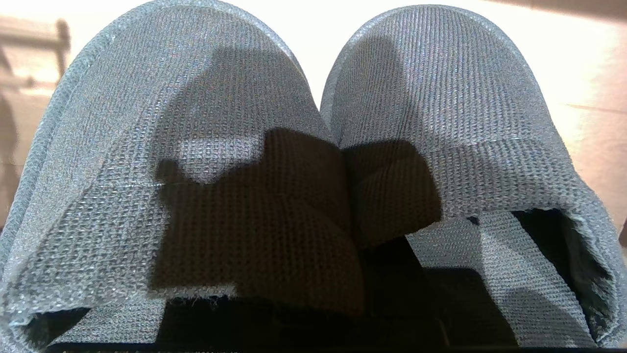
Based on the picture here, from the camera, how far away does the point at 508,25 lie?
1.414 ft
